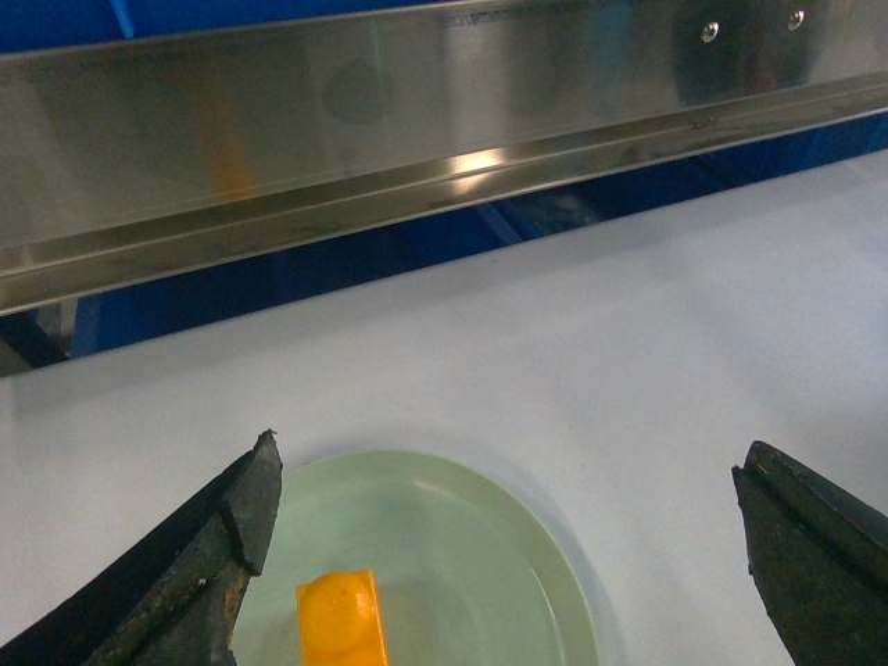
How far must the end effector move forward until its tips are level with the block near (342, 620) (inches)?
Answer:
Roughly 1.6 inches ahead of the tips.
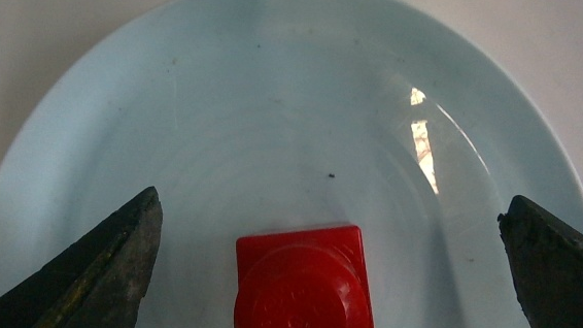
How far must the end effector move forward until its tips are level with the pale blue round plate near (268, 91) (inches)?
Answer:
Roughly 2.1 inches ahead of the tips.
